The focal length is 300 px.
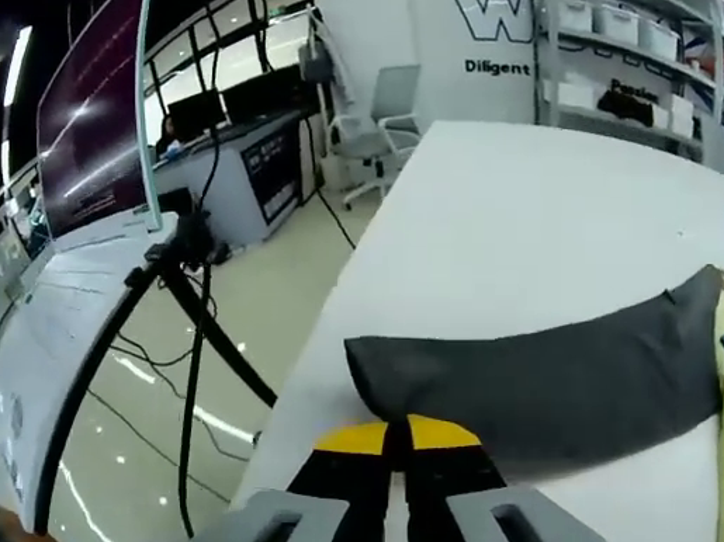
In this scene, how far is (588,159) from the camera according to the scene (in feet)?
1.582

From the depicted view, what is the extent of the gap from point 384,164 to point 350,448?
211.3 centimetres

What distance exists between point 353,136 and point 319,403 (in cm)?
223.6

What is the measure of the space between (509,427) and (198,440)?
128.3 cm

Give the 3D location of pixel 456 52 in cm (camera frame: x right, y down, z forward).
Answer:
(69.2, -175.3, 181.3)

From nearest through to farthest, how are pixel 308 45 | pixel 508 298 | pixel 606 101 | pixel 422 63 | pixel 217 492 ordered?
pixel 508 298 < pixel 217 492 < pixel 606 101 < pixel 308 45 < pixel 422 63

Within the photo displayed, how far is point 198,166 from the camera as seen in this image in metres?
1.628

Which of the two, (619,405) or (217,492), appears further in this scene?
(217,492)

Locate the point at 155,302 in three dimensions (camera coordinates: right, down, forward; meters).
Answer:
(-1.553, 0.209, 1.831)

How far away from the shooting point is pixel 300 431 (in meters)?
0.188

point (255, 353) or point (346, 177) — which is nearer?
point (255, 353)

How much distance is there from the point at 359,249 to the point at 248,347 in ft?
3.804

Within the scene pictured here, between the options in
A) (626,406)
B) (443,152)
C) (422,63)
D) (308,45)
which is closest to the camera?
(626,406)

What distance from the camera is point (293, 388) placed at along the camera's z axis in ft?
0.715

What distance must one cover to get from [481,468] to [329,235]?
186.1cm

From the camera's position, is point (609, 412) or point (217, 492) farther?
point (217, 492)

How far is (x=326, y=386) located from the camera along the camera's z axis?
0.703ft

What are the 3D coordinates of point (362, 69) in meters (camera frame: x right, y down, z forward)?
(-0.035, -1.498, 1.851)

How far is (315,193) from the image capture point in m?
2.442

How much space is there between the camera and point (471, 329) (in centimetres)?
22.8

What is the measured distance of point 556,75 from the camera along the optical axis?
122.7 centimetres

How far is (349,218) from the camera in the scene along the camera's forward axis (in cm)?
201.0

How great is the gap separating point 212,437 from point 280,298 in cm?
78.3
